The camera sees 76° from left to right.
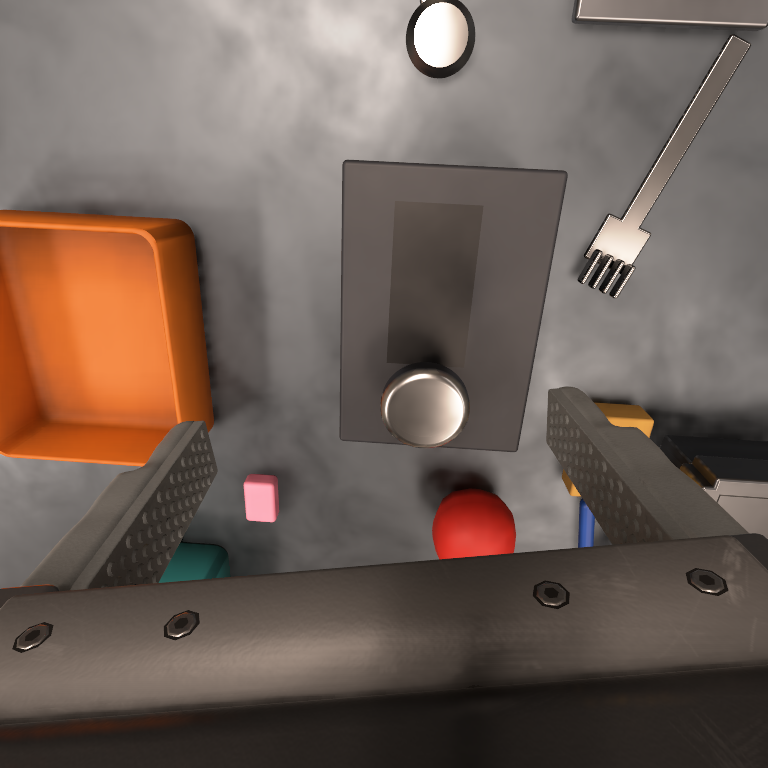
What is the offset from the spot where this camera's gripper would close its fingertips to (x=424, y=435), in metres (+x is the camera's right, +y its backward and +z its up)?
(0.019, -0.047, -0.006)

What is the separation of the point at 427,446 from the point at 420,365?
3.6 centimetres

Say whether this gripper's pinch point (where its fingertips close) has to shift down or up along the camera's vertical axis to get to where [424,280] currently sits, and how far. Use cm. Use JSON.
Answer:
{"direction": "up", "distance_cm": 6.0}

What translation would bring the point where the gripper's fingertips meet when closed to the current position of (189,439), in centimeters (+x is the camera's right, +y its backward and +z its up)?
(-5.6, 1.5, -0.1)

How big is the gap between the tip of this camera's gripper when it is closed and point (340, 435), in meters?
0.09

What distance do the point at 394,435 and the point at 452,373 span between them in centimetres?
3.6

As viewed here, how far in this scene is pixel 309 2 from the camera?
0.793 ft

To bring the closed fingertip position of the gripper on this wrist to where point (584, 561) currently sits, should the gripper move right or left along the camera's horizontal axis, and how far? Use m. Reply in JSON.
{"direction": "right", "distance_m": 0.031}

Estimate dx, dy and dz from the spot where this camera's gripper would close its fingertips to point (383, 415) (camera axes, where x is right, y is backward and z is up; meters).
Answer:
(0.002, -0.046, 0.002)

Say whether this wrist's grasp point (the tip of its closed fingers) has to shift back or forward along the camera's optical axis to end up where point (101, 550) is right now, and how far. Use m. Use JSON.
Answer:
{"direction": "back", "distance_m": 0.059}

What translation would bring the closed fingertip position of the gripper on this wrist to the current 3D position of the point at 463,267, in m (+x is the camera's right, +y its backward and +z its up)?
(0.036, -0.048, 0.065)

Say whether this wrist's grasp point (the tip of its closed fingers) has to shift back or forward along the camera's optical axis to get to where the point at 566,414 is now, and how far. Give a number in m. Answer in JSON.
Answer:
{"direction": "back", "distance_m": 0.020}

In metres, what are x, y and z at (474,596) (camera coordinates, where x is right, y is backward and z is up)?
(0.012, -0.067, -0.029)

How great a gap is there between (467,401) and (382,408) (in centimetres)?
3.6

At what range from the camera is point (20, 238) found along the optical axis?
0.29m

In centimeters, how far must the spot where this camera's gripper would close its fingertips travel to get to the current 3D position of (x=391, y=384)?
4.4

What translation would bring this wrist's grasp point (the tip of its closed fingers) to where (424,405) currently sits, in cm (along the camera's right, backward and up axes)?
(1.9, -4.2, 0.7)

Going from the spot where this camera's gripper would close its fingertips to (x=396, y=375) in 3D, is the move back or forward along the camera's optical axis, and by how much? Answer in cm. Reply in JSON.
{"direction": "forward", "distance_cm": 4.2}

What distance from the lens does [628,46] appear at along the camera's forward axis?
0.794 ft

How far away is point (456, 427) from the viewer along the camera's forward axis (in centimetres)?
20.8
